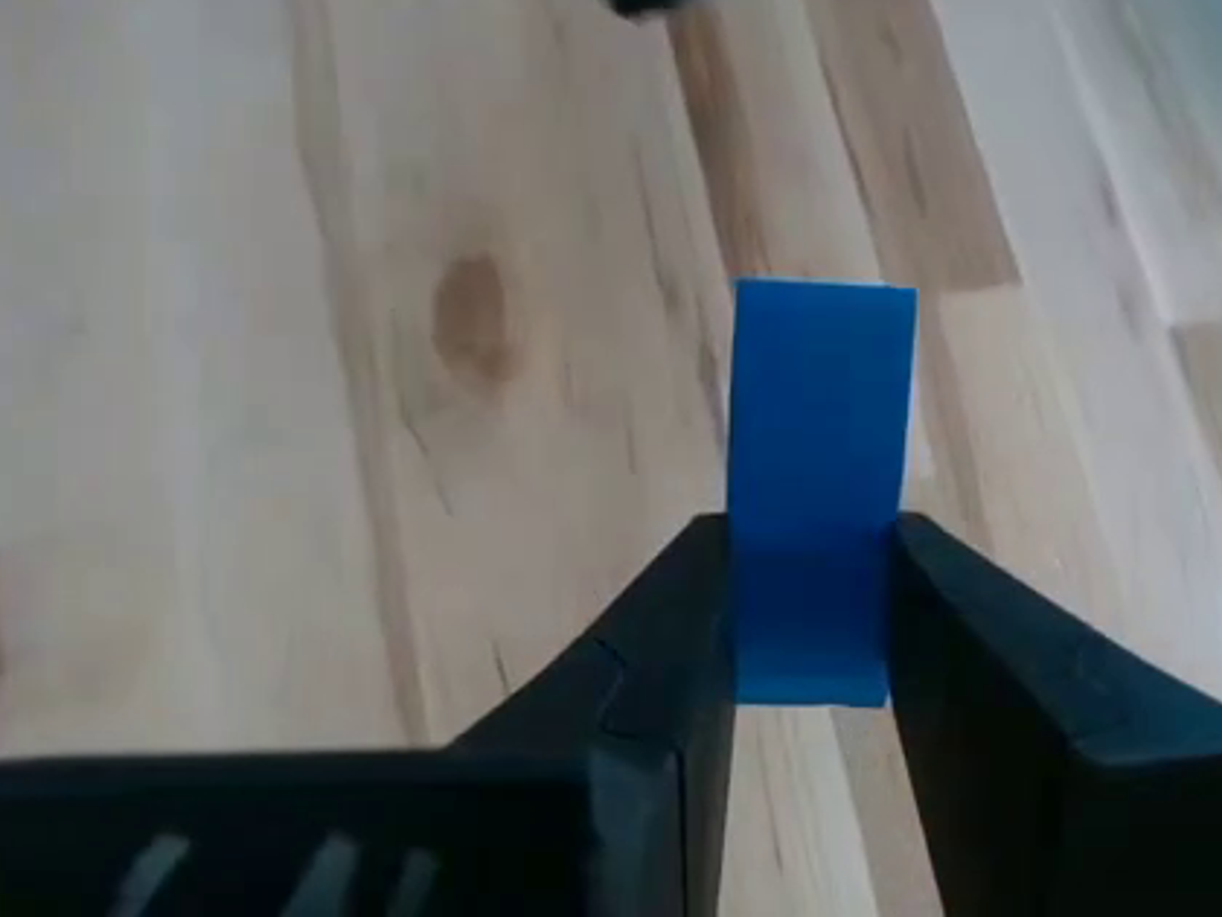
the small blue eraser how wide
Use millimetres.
17 mm
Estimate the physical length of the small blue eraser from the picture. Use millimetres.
44 mm
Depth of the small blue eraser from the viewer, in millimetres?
97 mm
